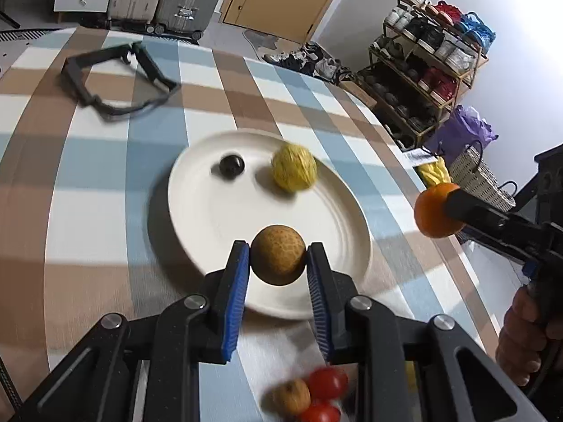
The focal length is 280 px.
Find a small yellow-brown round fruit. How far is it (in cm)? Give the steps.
Position in the image: (279, 248)
Edges: (277, 224), (277, 285)
Span in pixels = 285 − 224 = 61 px
Actual span ≈ 2.7 cm
Depth = focal length × actual span / span in pixels = 280 × 2.7 / 61 = 12.4 cm
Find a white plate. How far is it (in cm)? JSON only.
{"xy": [213, 211], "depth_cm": 23.4}
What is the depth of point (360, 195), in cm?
35.9
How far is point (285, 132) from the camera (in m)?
0.38
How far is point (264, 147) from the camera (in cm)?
30.6
